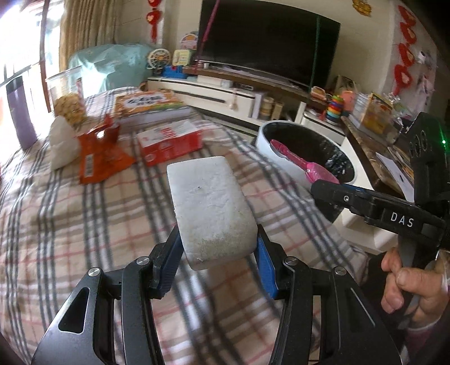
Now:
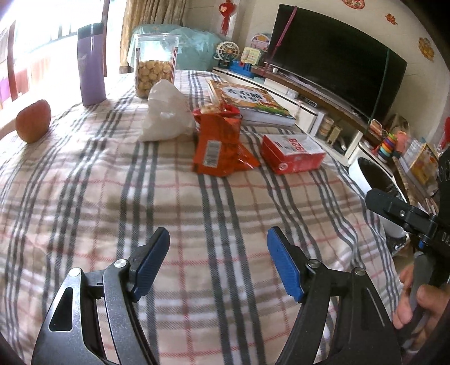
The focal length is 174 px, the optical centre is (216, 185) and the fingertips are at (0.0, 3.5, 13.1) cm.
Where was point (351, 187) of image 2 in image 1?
[248, 156]
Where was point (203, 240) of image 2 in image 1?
[81, 235]
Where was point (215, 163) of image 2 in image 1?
[91, 172]
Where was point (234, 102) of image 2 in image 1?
[128, 112]
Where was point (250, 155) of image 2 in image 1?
[125, 157]
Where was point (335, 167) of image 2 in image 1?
[229, 140]
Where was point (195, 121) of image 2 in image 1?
[79, 143]
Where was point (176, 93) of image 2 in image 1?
[64, 125]
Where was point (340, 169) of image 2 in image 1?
[237, 141]
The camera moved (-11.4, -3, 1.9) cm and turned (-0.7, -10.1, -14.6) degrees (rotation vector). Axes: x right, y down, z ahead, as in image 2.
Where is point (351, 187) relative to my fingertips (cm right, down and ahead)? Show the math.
Match in image 1: (248, 156)
Lens distortion: too large to triangulate
Depth ≈ 21.2 cm
Right of the camera ≈ 21.3 cm
Down from the camera ≈ 0.4 cm
Offset = (right, down, depth) - fingertips = (21.3, 0.4, 21.2) - (0.0, 3.5, 13.1) = (21.3, -3.1, 8.1) cm
Between the fingers? no
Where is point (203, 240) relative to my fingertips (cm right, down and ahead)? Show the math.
Match in image 1: (81, 235)
Lens distortion: too large to triangulate
Depth ≈ 14.3 cm
Right of the camera ≈ -1.1 cm
Down from the camera ≈ 4.7 cm
Offset = (right, down, depth) - fingertips = (-1.1, 4.7, 14.3) - (0.0, 3.5, 13.1) = (-1.1, 1.2, 1.2) cm
Between the fingers? maybe
